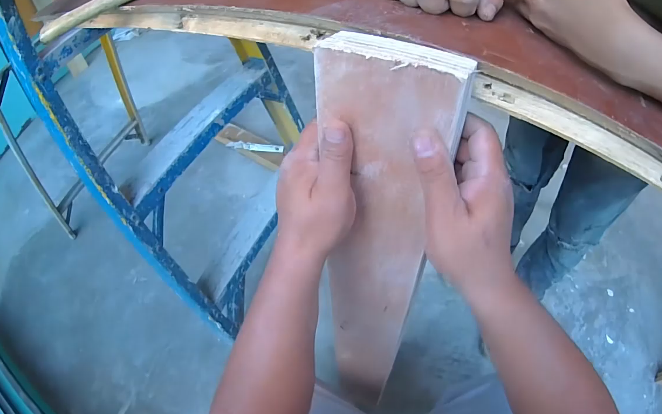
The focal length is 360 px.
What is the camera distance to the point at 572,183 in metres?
0.58

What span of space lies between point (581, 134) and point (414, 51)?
140 mm

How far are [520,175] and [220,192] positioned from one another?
0.97m

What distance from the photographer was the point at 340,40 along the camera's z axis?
0.747 feet

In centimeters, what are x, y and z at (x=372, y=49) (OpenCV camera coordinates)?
(2.5, -10.3, 21.7)

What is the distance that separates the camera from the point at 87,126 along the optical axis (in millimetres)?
1561

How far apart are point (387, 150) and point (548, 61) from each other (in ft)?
0.48

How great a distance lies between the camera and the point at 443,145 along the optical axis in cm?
22.3

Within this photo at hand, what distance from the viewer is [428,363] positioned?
0.89 m

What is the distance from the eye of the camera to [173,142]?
63.7cm

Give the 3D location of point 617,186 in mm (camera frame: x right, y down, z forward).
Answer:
(494, -52, 479)

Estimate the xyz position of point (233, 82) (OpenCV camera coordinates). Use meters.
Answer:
(-0.220, -0.279, 0.746)

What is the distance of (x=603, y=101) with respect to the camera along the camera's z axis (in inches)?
7.73

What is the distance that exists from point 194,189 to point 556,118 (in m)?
1.28

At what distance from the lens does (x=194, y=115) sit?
68.0 cm

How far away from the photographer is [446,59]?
0.686 feet

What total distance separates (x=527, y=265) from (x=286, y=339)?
71.7 cm
